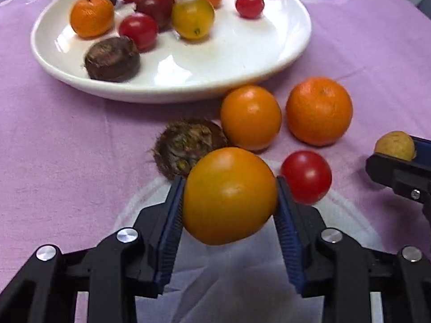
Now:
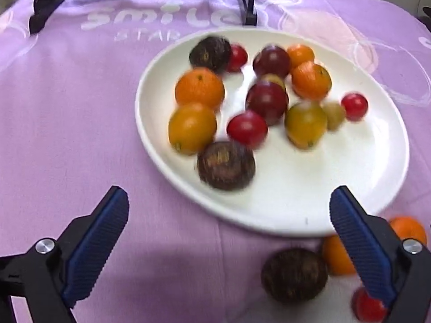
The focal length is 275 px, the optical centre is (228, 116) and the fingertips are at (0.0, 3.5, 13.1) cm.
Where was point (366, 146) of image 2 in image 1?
[265, 33]
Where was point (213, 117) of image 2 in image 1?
[105, 32]
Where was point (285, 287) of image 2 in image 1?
[174, 160]
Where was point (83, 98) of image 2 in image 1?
out of view
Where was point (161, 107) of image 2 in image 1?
[58, 36]
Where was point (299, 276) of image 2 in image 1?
[189, 145]
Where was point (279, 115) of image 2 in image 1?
[168, 18]
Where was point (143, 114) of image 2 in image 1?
[39, 41]
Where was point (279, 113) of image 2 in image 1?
[167, 15]
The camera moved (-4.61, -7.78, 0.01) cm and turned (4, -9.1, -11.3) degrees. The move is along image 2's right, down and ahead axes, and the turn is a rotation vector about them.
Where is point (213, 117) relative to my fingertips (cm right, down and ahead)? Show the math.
Same point in image 1: (105, 32)
Lens distortion: too large to triangulate
Depth by eye ≈ 21.2 cm
Right of the camera = (x - centre x) × depth / focal length = (213 - 228) × 21.2 / 275 = -1.2 cm
Down from the camera = (y - centre y) × depth / focal length = (117 - 116) × 21.2 / 275 = 0.1 cm
Offset = (right, down, depth) - fingertips = (-1.2, 0.1, 21.2) - (0.0, 3.5, 13.1) = (-1.2, -3.4, 8.1) cm
Between the fingers? no
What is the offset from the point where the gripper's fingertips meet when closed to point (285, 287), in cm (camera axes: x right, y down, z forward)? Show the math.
Same point in image 1: (174, 160)
Lens distortion: too large to triangulate
Depth by eye ≈ 14.3 cm
Right of the camera ≈ 3.5 cm
Down from the camera ≈ 10.5 cm
Offset = (right, down, depth) - fingertips = (3.5, 10.5, 14.3) - (0.0, 3.5, 13.1) = (3.5, 7.0, 1.2) cm
Between the fingers? no
